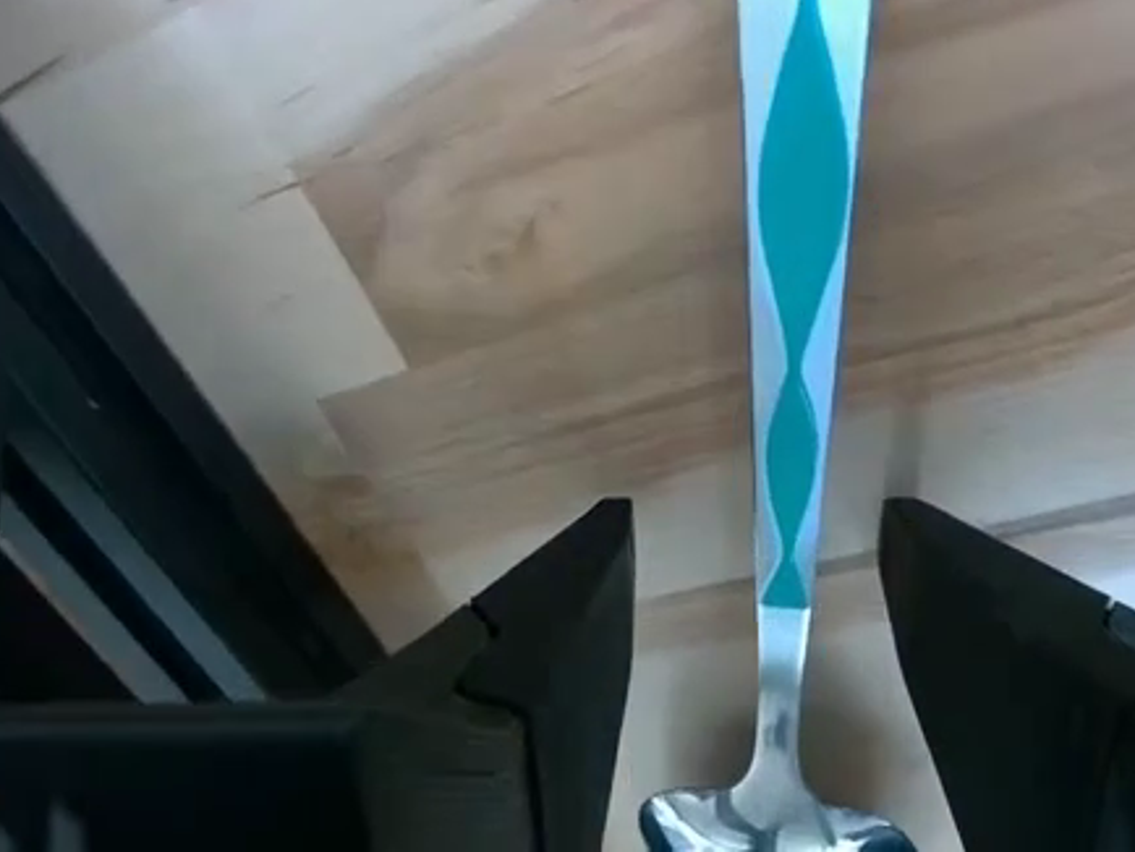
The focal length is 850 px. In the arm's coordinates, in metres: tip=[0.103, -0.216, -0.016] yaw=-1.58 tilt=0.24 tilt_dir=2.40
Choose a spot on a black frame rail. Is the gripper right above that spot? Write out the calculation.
Black frame rail: at (74, 435)
Going straight down, the gripper lands at: (761, 539)
Error right in the picture ≈ -0.077 m
Error up in the picture ≈ 0.019 m
Picture right, in the arm's axes = (cos(yaw), sin(yaw)) = (cos(-1.58), sin(-1.58)) = (-0.009, -1.000)
Picture up, in the arm's axes = (-sin(yaw), cos(yaw)) = (1.000, -0.009)
Move = error right · picture right + error up · picture up = -0.077 · (-0.009, -1.000) + 0.019 · (1.000, -0.009) = (0.020, 0.077) m
New position = tip + move = (0.103, -0.216) + (0.020, 0.077) = (0.123, -0.139) m
Distance to move = √(0.020² + 0.077²) = 0.080 m
Lined up (within 0.02 m)? 0.080 ≥ 0.02, so no
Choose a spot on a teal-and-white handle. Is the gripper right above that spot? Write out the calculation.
Teal-and-white handle: at (793, 252)
Going straight down, the gripper lands at: (761, 539)
Error right in the picture ≈ 0.002 m
Error up in the picture ≈ 0.043 m
Picture right, in the arm's axes = (cos(yaw), sin(yaw)) = (cos(-1.58), sin(-1.58)) = (-0.009, -1.000)
Picture up, in the arm's axes = (-sin(yaw), cos(yaw)) = (1.000, -0.009)
Move = error right · picture right + error up · picture up = 0.002 · (-0.009, -1.000) + 0.043 · (1.000, -0.009) = (0.043, -0.002) m
New position = tip + move = (0.103, -0.216) + (0.043, -0.002) = (0.146, -0.218) m
Distance to move = √(0.043² + (-0.002)²) = 0.043 m
Lined up (within 0.02 m)? 0.043 ≥ 0.02, so no
